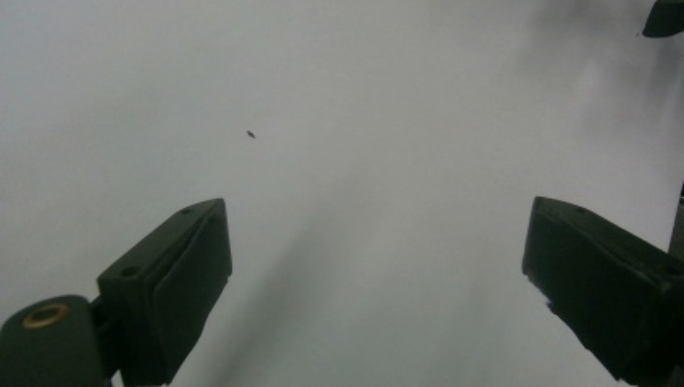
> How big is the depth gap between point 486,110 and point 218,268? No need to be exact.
13 centimetres.
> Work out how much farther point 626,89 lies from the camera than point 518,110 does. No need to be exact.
3 centimetres.
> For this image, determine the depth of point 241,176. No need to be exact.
16 centimetres.
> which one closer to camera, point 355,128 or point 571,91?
Point 355,128.
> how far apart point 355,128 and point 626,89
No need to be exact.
22 centimetres.
